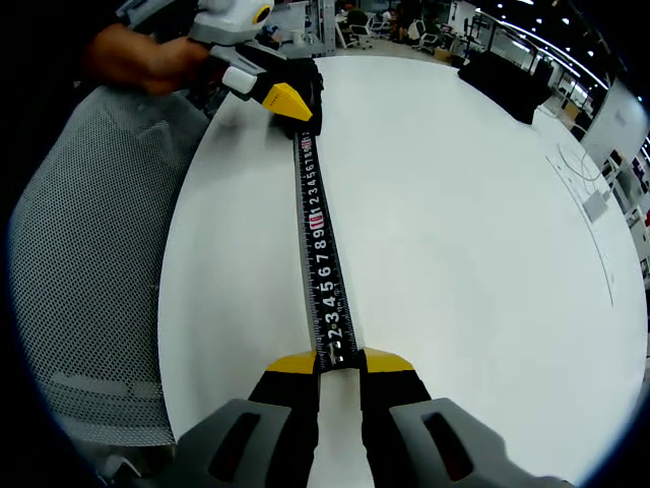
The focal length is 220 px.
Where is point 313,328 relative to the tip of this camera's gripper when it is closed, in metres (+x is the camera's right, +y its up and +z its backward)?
(-0.017, 0.012, -0.005)

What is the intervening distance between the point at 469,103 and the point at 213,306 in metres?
0.495

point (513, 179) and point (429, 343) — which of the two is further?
point (513, 179)

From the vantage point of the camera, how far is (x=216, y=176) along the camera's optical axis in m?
0.200

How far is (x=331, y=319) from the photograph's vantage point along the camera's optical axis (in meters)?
0.123

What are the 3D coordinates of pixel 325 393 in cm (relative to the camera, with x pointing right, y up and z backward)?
(-0.5, -9.0, -11.4)

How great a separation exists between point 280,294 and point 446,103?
38.1cm

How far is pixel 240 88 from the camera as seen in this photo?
0.487 feet

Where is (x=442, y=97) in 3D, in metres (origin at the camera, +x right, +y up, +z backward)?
(0.195, 0.274, -0.278)

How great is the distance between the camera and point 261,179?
7.53 inches

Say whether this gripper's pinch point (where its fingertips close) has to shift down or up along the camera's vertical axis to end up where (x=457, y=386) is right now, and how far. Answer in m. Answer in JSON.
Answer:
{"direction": "down", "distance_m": 0.032}

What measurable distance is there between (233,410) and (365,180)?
0.186 meters

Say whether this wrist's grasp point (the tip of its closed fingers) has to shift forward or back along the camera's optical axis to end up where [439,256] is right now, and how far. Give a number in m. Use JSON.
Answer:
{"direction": "forward", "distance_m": 0.025}

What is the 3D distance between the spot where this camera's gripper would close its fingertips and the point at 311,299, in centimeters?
3.6

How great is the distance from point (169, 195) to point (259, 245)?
6.77 inches

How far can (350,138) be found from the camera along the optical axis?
21.3 cm

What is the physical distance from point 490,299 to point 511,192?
0.462 ft

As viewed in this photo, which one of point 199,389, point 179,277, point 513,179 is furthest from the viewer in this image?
point 513,179

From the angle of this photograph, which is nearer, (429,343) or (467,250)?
(429,343)

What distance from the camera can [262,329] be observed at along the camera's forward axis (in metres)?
0.133

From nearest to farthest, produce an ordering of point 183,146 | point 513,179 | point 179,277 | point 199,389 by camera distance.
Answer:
point 199,389
point 179,277
point 513,179
point 183,146

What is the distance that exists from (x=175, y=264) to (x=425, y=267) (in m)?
0.210

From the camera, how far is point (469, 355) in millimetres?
117

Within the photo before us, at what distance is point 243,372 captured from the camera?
0.120 metres

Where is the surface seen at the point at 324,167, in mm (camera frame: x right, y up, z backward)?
(-9, 78, -194)

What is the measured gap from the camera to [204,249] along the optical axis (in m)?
0.161
